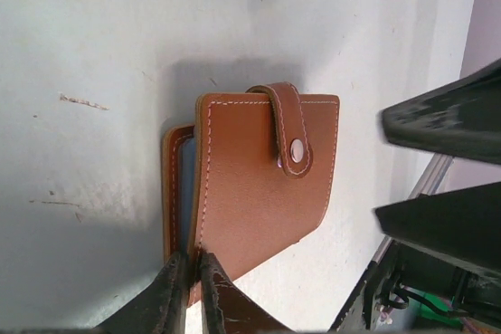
Is the target, the card holder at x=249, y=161, left or right of where the fingers are? Reply in plain English. -> I'm going with right.
Along the gripper's forward direction, how far do the fingertips have left to the strap at x=294, y=146? Reply in plain English. -> Approximately 40 mm.
How much approach distance remains between the fingertips and the card holder? Reply in plain English. -> I'd say 29 mm.
How far do I shift left or right to line up with the strap at x=294, y=146? Reply in plain English. -> Roughly 41 mm to the right for the strap at x=294, y=146.
